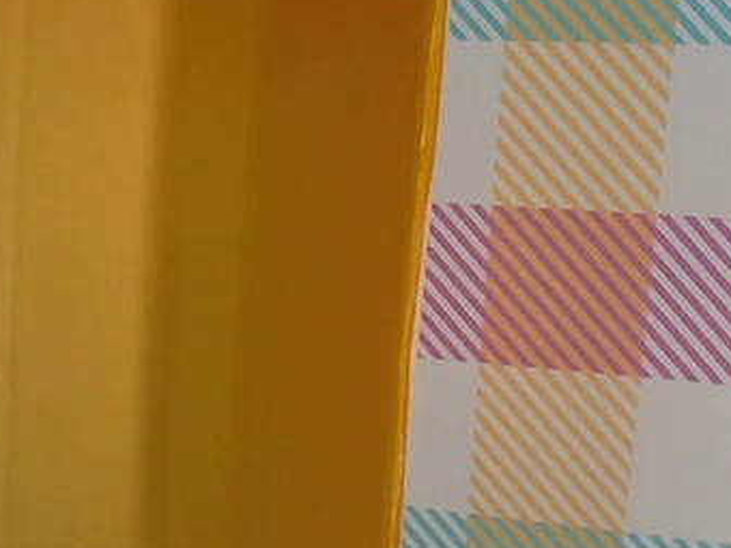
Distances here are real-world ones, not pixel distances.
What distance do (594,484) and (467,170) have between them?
0.617 feet

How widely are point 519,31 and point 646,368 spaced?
0.194 meters

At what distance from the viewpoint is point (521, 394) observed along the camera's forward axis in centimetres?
46.9

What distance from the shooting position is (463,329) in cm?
47.5

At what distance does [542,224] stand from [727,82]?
117 millimetres

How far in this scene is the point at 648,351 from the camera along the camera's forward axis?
45.4 centimetres

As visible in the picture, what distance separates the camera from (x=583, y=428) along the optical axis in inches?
18.20

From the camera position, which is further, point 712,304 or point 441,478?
point 441,478

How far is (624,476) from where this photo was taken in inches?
18.04

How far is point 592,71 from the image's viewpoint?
1.501 ft

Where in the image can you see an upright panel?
(80, 306)

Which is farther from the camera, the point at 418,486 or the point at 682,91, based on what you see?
the point at 418,486

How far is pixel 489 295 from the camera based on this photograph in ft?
1.545

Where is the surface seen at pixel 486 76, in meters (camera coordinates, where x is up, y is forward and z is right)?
(0.106, 0.469, 0.066)

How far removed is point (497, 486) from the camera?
0.473 m

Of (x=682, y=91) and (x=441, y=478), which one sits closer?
(x=682, y=91)

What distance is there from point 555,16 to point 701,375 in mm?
207

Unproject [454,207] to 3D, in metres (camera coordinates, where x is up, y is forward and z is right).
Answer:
(0.036, 0.474, 0.050)
